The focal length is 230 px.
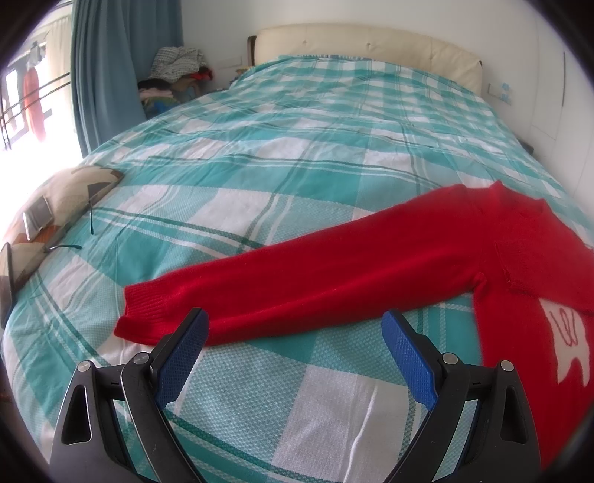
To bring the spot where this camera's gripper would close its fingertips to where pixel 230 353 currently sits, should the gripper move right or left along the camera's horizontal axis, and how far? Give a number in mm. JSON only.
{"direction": "left", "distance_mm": 43}

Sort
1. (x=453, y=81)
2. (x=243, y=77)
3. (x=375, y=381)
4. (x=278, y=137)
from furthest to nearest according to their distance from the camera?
(x=243, y=77)
(x=453, y=81)
(x=278, y=137)
(x=375, y=381)

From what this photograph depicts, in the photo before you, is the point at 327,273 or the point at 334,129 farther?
the point at 334,129

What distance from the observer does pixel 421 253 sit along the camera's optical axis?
0.602 ft

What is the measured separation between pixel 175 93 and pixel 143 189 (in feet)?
5.81

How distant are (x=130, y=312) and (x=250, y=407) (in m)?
0.14

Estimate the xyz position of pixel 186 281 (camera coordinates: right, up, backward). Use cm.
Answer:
(-9.3, -3.0, -18.2)

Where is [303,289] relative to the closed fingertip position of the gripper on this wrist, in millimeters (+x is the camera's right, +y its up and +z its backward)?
(8, 2, -42)

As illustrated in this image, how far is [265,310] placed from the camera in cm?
15.9

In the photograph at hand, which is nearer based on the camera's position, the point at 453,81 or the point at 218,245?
the point at 218,245

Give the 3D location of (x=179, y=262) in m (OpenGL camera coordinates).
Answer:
(-0.111, -0.015, -0.201)

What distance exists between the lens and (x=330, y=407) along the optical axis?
111 mm

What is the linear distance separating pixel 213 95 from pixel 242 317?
123.7 centimetres

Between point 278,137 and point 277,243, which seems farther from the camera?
point 278,137

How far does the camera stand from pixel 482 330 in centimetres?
13.1

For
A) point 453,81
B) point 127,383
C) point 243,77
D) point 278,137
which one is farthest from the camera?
point 243,77

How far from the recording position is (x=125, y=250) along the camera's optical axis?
0.709 ft

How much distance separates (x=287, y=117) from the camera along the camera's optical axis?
50.6cm

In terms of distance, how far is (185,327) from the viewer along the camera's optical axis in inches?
3.60

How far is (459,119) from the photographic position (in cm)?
68.9

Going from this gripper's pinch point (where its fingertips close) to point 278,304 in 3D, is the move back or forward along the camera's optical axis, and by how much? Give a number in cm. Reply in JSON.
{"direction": "forward", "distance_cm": 3.3}

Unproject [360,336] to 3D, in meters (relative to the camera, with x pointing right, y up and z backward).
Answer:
(0.047, -0.063, -0.148)

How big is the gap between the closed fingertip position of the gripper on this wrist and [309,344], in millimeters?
35

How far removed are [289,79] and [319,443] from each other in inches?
55.33

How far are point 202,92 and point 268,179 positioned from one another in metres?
2.06

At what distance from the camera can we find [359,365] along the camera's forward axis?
132 millimetres
